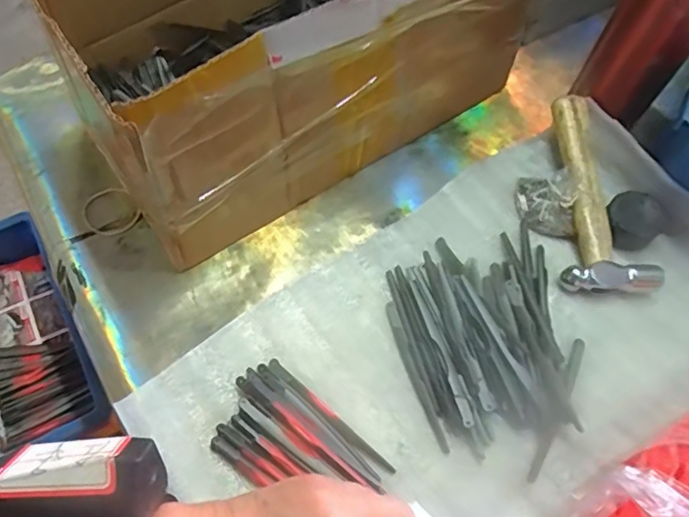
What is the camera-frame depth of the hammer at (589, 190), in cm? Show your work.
Edge pixels: (578, 96), (587, 293)
Real size across the line of sight ≈ 14.4 cm
Size in the image = √((587 − 578)² + (293 − 96)²) = 197 px
Focal length ≈ 560 px
Depth = focal length × real size ÷ size in the image = 560 × 14.4 ÷ 197 = 40.9 cm
